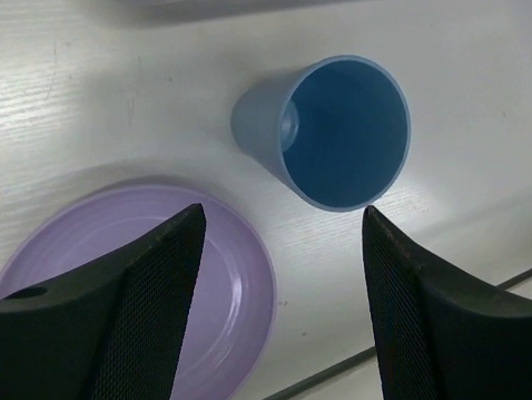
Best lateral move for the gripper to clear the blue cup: left.
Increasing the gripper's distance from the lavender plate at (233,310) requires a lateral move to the right.
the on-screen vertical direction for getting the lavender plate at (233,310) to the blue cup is up
